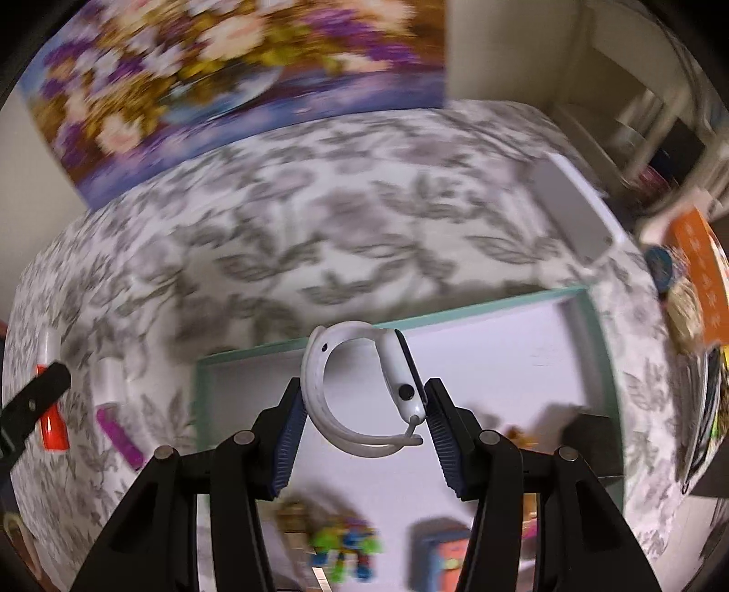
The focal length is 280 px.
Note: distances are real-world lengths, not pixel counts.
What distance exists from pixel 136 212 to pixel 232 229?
0.191 m

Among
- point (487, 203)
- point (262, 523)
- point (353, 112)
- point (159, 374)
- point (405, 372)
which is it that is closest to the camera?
point (405, 372)

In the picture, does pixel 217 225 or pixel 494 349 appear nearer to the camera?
pixel 494 349

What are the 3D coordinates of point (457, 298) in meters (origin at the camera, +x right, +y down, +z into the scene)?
(0.069, -0.010, 0.196)

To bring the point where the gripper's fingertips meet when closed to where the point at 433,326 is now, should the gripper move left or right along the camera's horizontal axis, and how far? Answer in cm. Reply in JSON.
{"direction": "right", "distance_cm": 4.4}

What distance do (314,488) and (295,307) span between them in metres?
0.129

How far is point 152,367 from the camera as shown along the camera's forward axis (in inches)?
7.54

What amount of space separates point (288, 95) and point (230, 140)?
0.311 ft

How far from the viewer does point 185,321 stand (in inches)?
7.96

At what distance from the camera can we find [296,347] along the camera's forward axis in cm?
17.0

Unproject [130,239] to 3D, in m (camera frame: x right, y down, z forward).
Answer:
(-0.282, -0.089, 0.244)

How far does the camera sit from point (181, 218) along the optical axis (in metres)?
0.243

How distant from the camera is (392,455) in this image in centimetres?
16.1

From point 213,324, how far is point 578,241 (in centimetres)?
32.7

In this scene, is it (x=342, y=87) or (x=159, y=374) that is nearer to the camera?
(x=159, y=374)

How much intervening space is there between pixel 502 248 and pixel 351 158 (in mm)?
168

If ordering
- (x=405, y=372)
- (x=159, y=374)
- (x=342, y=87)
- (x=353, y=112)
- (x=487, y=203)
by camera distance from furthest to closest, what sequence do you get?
1. (x=353, y=112)
2. (x=342, y=87)
3. (x=487, y=203)
4. (x=159, y=374)
5. (x=405, y=372)

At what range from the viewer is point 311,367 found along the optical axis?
0.116 meters

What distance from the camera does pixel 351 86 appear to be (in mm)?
248

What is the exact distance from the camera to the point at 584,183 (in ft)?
0.582

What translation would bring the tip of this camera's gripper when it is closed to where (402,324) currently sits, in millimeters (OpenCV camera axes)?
(22, -30, 37)

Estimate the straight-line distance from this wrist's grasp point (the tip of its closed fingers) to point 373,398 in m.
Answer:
0.049

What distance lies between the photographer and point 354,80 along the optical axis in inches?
9.48

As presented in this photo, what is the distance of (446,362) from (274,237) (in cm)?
16.9

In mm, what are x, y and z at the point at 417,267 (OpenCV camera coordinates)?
(41, -34, 206)

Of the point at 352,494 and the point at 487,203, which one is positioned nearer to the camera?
the point at 352,494

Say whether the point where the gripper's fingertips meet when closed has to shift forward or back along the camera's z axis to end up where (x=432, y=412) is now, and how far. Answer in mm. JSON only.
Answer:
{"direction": "back", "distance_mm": 31}
